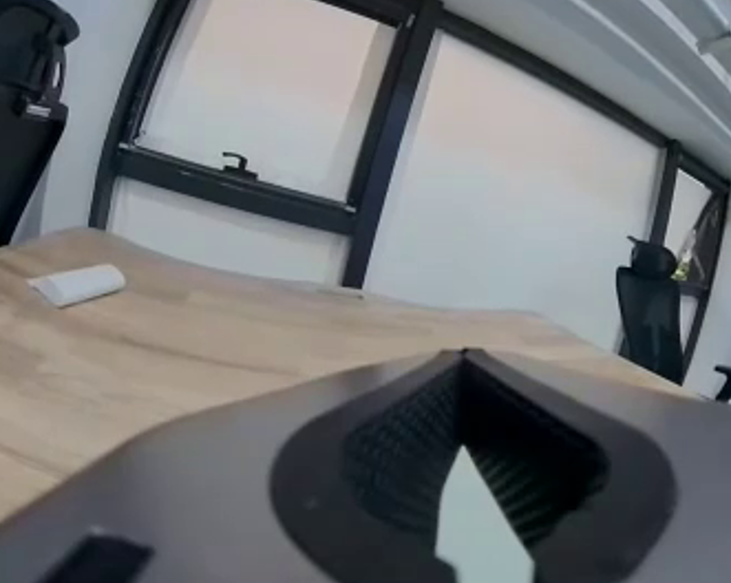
(1) What's the camera's distance to the point at (380,173)? [centimetres]
Solution: 102 centimeters
(2) What's the depth to the point at (539,126)? [centimetres]
Solution: 111 centimeters
(3) How far away from the viewer does the point at (352,266) sit? [centimetres]
Solution: 110 centimeters
(4) Judge whether the point at (206,56) lies more than 150 centimeters away from the camera. (Y/N)
Solution: N
